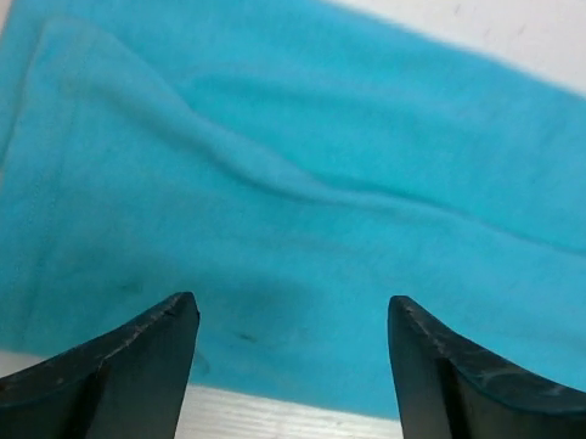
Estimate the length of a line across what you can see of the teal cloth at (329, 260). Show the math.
Physical size: about 17.6 cm
Edge pixels: (304, 401), (372, 18)
Apparent size = sqrt((372 - 304)^2 + (401 - 18)^2) = 389 px
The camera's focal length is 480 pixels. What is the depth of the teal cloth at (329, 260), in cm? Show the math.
Depth = focal length * physical size / apparent size = 480 * 17.6 / 389 = 21.7 cm
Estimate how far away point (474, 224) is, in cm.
23.0
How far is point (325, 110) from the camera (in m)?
0.212
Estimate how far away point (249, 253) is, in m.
0.206
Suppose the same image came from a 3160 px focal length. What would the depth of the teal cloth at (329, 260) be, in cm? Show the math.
Depth = focal length * physical size / apparent size = 3160 * 17.6 / 389 = 143.0 cm
